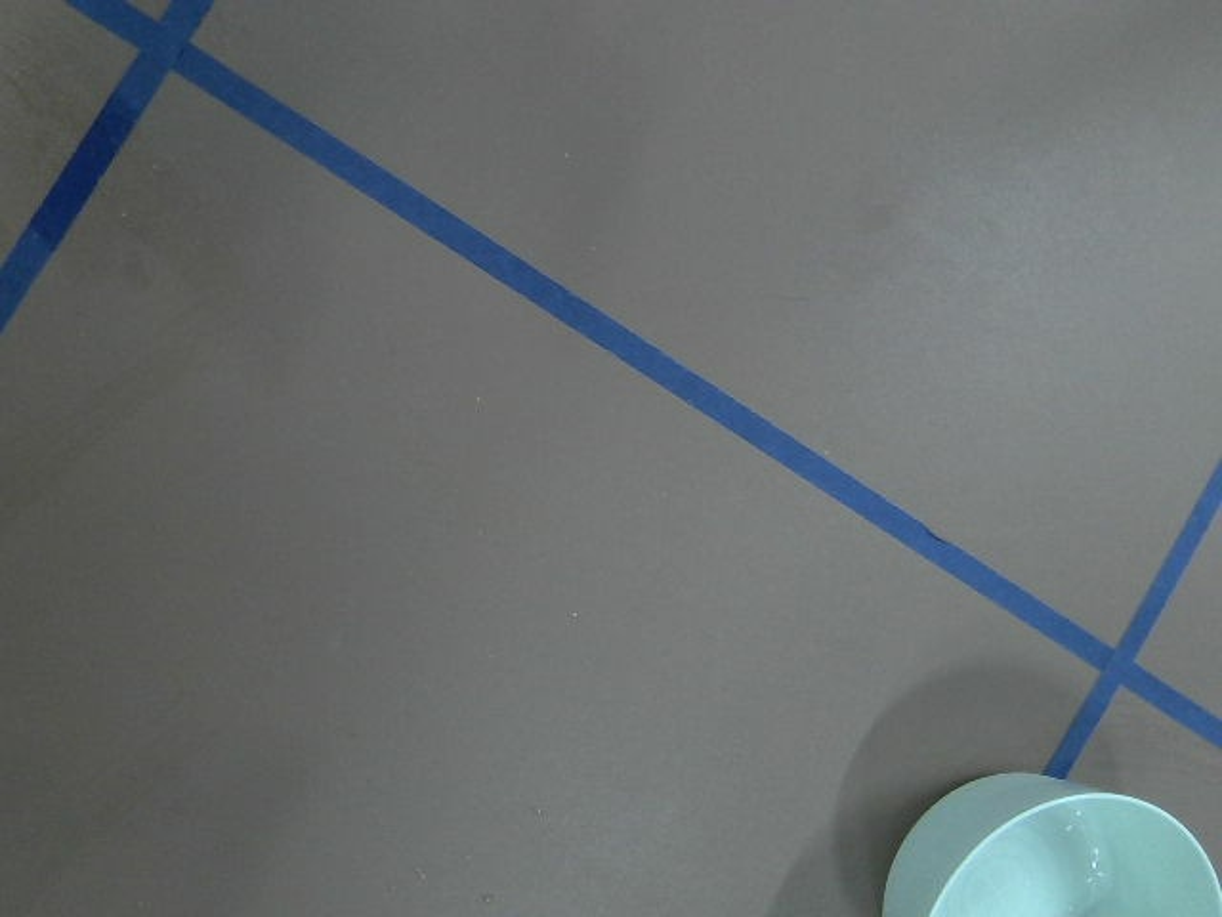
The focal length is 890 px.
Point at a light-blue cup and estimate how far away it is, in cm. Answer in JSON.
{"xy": [1020, 845], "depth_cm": 33.4}
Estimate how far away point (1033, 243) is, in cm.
32.2
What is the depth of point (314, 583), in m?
0.289
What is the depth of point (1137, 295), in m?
0.331
